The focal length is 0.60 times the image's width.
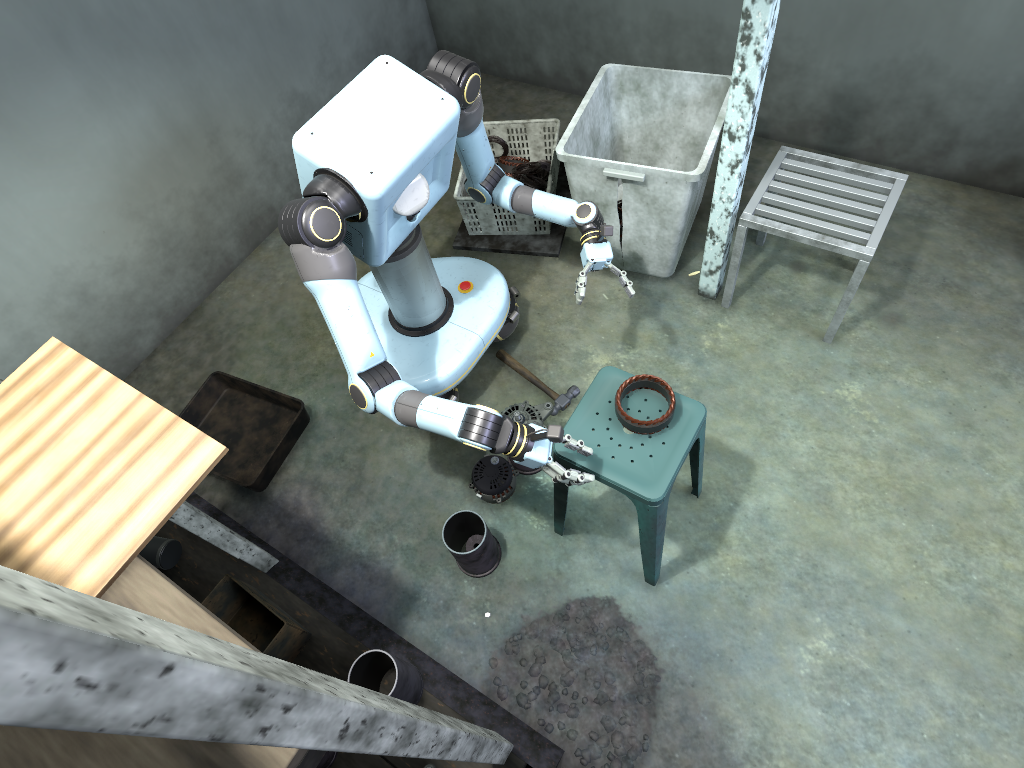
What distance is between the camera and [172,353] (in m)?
2.25

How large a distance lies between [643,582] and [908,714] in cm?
61.6

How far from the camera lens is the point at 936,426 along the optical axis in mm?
1690

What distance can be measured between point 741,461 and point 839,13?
1.42 m

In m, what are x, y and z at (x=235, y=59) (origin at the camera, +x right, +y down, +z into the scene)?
(-0.935, -1.097, 2.109)

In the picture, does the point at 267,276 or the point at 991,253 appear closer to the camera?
the point at 991,253

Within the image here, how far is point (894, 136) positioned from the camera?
83.43 inches

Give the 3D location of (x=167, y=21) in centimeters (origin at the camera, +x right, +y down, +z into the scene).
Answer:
(-104.0, -109.4, 188.4)

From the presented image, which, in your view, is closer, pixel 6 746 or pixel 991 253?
pixel 6 746

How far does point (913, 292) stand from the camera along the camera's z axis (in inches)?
75.72

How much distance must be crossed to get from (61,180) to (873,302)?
244.7 centimetres

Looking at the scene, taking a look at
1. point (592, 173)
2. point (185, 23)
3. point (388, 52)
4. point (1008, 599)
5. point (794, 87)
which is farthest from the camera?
point (388, 52)

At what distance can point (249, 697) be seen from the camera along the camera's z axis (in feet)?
1.37

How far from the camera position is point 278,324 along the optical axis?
2.25m

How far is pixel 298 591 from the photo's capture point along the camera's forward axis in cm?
167.8

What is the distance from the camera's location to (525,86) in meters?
2.78

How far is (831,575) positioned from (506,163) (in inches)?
67.84

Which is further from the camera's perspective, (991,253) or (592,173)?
(991,253)

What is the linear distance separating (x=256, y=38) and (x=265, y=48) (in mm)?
46

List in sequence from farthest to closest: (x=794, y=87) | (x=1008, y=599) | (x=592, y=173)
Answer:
(x=794, y=87) > (x=592, y=173) > (x=1008, y=599)

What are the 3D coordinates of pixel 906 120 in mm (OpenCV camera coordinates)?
(1301, -869, 2059)

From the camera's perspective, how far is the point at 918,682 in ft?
4.56

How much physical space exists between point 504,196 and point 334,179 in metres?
0.58
